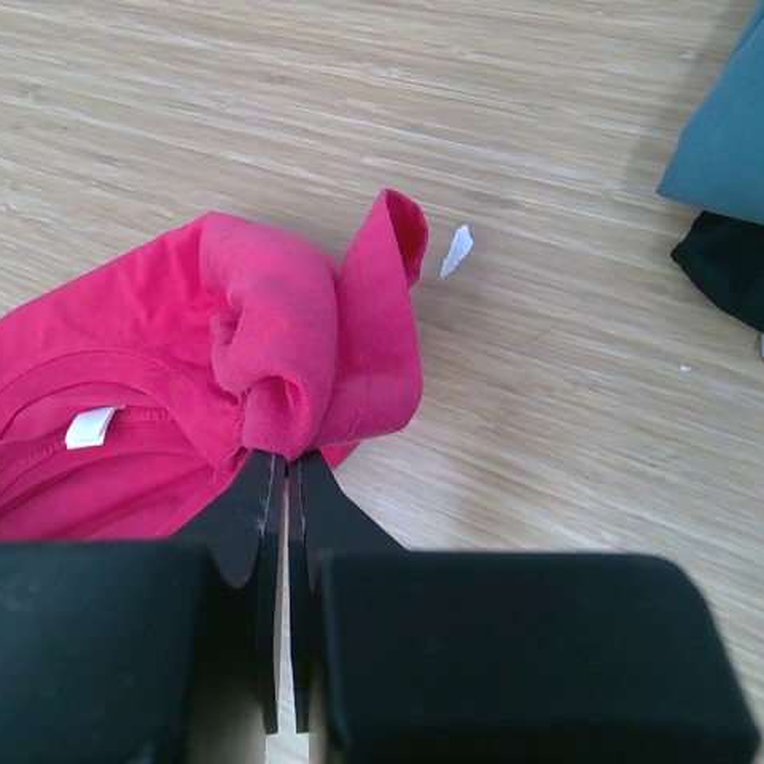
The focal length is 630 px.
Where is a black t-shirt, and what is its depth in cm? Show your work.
Location: (742, 263)
Edge pixels: (734, 315), (755, 225)
Apparent size = sqrt((755 - 734)**2 + (315 - 225)**2) = 92 px
Real size ~ 3.5 cm
Distance from the camera = focal length * real size / apparent size = 630 * 3.5 / 92 = 24.0 cm
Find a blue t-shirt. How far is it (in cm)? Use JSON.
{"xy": [742, 129], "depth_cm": 22.0}
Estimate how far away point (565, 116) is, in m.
0.307
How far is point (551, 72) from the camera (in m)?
0.312
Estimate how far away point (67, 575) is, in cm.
3.4
